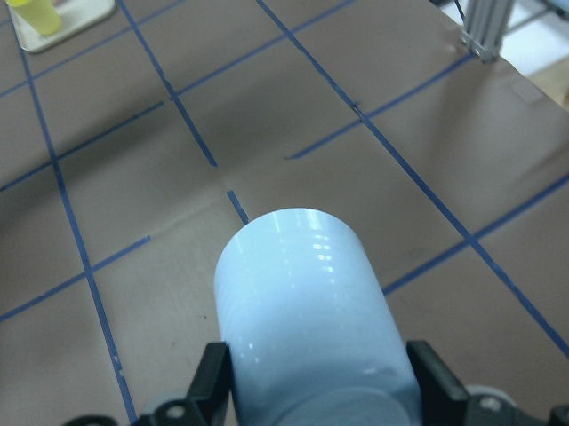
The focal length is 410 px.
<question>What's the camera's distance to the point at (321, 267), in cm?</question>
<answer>16.2</answer>
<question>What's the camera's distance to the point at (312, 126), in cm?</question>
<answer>65.8</answer>
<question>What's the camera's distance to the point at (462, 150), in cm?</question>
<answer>58.8</answer>
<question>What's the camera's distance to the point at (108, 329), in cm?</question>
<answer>56.8</answer>
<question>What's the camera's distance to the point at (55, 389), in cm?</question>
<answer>54.4</answer>
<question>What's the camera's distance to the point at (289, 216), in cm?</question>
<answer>18.7</answer>
